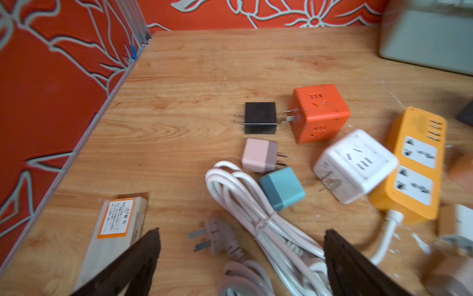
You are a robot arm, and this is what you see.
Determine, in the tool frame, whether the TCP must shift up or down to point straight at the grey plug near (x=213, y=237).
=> down
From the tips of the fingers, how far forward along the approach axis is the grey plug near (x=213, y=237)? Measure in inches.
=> approx. 2.0in
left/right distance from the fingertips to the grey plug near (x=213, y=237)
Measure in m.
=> left by 0.027m
